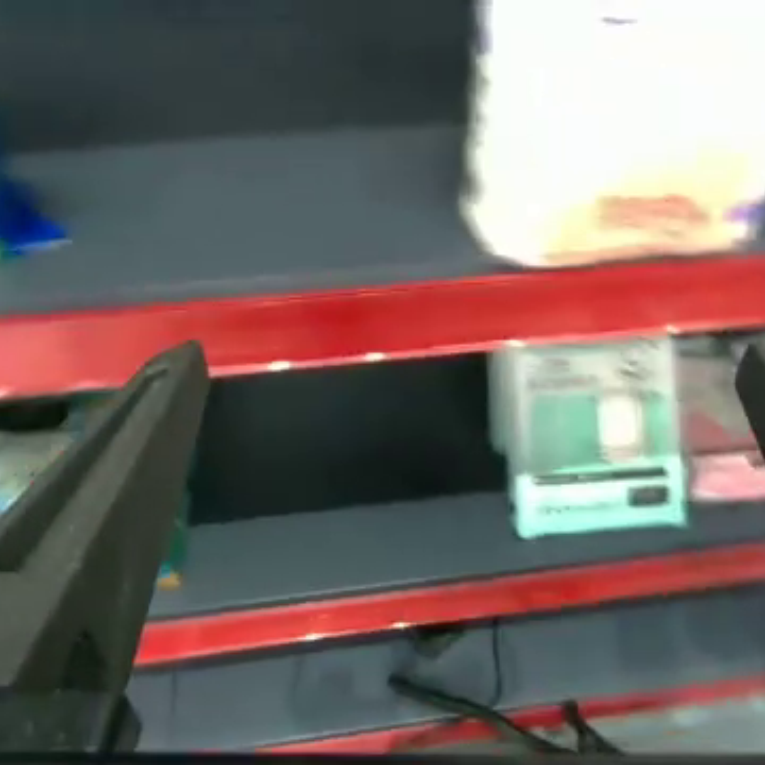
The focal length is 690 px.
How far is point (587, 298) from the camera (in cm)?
35.6
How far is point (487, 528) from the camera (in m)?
0.685
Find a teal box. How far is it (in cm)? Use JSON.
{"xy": [583, 396], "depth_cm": 67.5}
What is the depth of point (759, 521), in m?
0.723
